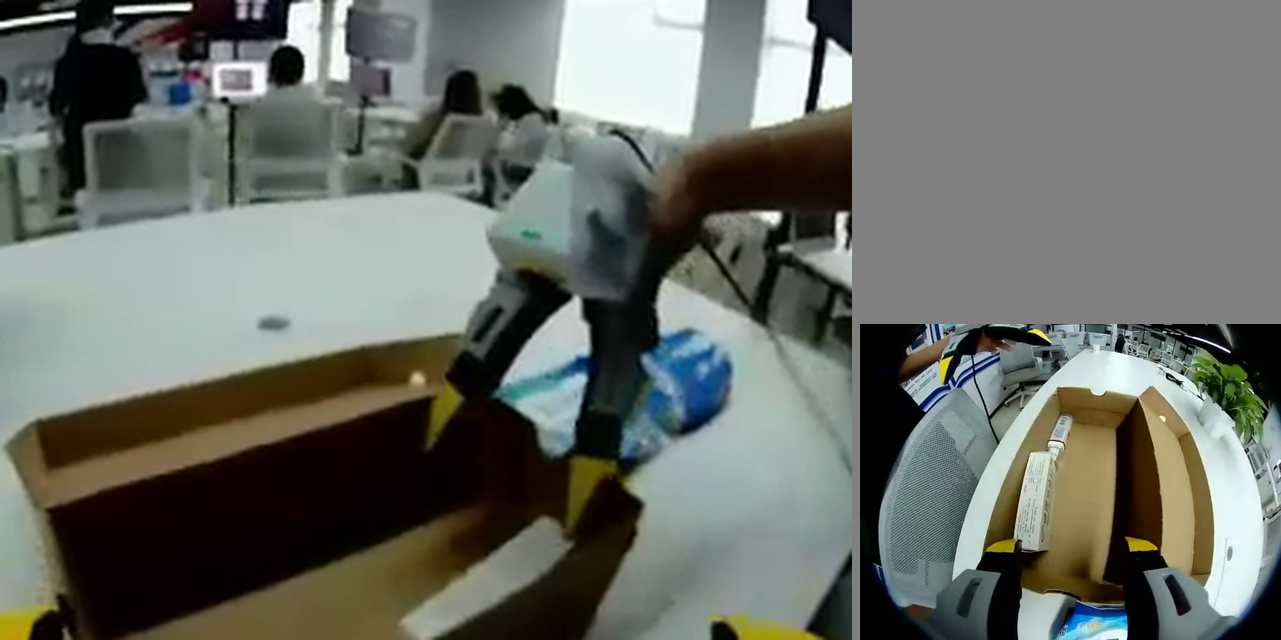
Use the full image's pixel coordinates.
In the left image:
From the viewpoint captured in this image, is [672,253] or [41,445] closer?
[672,253]

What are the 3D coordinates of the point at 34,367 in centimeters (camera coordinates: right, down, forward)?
(-42.5, 4.6, 52.0)

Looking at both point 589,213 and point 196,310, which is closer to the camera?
point 589,213

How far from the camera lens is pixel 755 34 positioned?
143.30 inches

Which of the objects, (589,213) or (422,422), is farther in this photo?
(422,422)

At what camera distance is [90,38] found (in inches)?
81.87

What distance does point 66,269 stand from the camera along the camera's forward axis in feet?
2.570

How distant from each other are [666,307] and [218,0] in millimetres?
3040

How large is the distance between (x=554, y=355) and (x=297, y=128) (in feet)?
7.129

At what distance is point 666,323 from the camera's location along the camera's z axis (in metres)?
0.792

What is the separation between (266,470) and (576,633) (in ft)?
0.706

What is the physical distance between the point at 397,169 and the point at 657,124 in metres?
2.691

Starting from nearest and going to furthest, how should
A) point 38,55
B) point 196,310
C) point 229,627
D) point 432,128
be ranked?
point 229,627
point 196,310
point 432,128
point 38,55

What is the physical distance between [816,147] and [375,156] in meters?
3.229

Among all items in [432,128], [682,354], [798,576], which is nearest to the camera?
[798,576]

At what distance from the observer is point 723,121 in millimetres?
4071

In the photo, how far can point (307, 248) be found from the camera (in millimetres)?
938

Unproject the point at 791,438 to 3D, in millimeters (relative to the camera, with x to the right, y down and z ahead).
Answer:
(407, 123, 537)

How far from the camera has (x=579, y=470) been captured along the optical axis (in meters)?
0.294

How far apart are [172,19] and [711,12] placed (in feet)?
18.187

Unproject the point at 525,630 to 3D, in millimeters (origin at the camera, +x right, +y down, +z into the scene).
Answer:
(53, 158, 262)

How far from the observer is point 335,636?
0.293 meters

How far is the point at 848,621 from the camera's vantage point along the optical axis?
0.299 meters
